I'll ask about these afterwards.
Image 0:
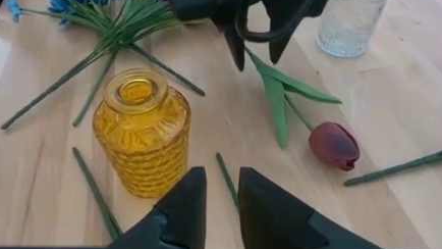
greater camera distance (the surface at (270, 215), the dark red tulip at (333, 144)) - the dark red tulip at (333, 144)
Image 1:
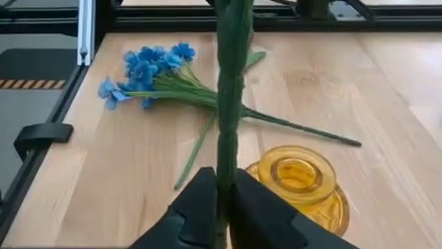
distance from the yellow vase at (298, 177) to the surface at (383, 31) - 48.5 cm
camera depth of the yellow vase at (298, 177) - 20.0 cm
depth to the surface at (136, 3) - 67.2 cm
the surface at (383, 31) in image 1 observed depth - 58.3 cm
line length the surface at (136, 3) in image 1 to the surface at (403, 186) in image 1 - 58.1 cm
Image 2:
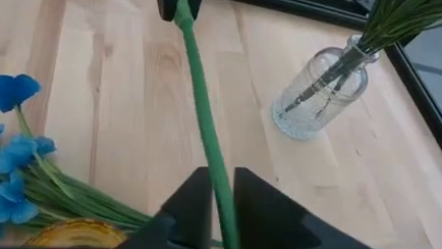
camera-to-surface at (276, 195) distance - 8.5 cm
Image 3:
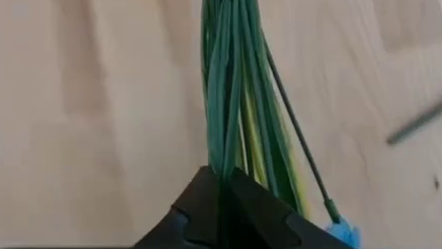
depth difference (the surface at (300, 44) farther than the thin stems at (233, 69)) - 11.1 cm
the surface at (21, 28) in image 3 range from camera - 19.4 cm
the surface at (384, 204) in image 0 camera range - 28.3 cm
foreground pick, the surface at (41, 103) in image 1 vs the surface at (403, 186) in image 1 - the surface at (403, 186) in image 1
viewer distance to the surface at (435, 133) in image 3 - 23.1 cm
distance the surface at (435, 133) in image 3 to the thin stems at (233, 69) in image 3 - 18.5 cm
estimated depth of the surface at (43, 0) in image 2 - 36.5 cm
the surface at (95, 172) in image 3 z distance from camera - 19.5 cm
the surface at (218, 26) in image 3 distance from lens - 11.4 cm
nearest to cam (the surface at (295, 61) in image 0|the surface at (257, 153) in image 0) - the surface at (257, 153) in image 0
